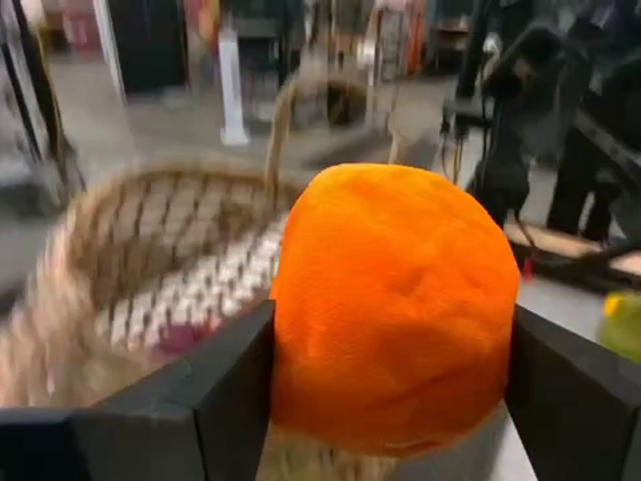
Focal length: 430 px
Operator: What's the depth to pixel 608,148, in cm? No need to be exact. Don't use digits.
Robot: Thirty-two centimetres
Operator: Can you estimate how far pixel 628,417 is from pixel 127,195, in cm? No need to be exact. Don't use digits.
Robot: Thirty-nine centimetres
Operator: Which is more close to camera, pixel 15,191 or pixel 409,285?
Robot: Pixel 409,285
